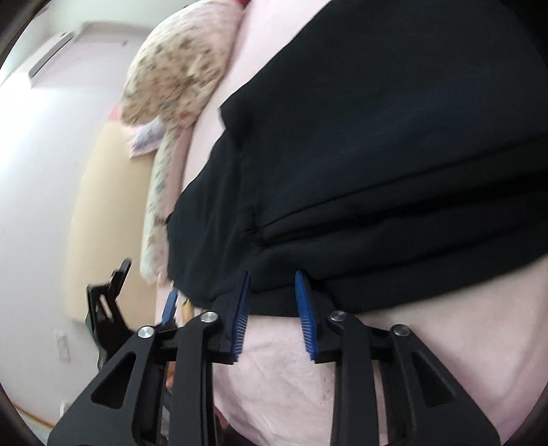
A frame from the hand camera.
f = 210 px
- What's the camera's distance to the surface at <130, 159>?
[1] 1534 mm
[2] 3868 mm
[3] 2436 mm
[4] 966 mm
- [4] 966 mm
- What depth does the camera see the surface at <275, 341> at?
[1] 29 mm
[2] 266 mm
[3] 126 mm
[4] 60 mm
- [3] 126 mm
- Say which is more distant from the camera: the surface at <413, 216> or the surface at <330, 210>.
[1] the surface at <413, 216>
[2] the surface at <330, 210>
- [2] the surface at <330, 210>
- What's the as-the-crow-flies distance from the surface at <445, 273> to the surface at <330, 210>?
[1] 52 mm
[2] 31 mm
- [1] 52 mm
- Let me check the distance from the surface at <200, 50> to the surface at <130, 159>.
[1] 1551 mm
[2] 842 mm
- [2] 842 mm
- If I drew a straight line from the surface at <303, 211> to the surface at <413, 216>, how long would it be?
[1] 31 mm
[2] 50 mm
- [2] 50 mm
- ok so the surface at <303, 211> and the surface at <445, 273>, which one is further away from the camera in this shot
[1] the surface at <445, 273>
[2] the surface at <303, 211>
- [2] the surface at <303, 211>
